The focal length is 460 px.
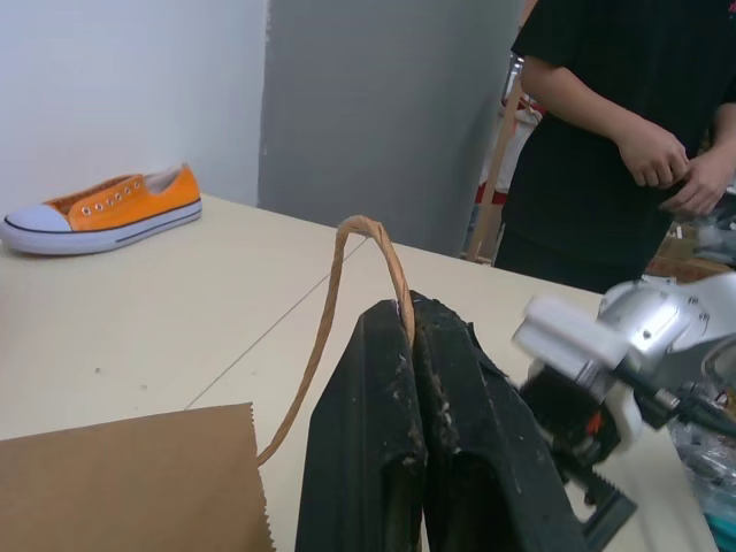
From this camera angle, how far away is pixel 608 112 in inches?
30.14

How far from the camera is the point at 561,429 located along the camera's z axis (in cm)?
22.2

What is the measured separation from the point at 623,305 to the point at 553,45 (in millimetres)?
689

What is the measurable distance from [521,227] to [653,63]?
346mm

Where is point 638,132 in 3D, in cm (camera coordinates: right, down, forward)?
(44.4, -24.3, 74.9)

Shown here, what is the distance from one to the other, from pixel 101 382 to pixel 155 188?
374 millimetres

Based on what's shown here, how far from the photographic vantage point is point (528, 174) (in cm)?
89.2

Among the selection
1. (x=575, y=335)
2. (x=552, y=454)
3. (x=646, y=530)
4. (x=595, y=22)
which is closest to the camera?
(x=575, y=335)

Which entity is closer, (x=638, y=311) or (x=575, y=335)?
(x=575, y=335)

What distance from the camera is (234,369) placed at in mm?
398

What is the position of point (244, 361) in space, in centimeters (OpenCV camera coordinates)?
(-11.2, 7.3, 41.0)

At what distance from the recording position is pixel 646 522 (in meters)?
0.32

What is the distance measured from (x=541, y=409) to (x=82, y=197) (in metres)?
0.57

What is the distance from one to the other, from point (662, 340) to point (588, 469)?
0.08m

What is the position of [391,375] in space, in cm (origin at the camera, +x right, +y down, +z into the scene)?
(0.3, 1.4, 6.5)

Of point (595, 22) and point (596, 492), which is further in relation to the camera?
point (595, 22)

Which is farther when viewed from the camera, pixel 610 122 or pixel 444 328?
pixel 610 122

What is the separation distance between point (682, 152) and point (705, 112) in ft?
0.48

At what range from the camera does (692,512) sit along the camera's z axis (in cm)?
33.2

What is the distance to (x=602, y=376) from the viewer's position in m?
0.19

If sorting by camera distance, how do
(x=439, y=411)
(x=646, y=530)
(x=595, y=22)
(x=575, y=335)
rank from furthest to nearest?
(x=595, y=22), (x=646, y=530), (x=575, y=335), (x=439, y=411)

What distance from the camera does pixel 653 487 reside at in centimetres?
34.9

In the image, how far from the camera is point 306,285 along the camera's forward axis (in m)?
0.56
